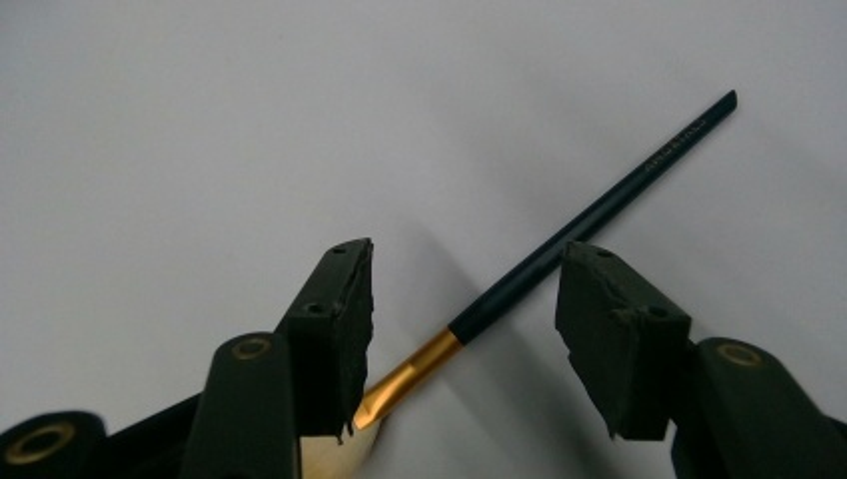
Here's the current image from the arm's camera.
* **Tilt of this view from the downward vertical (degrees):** 21
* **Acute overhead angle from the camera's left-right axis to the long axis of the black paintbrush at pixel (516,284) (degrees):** 39
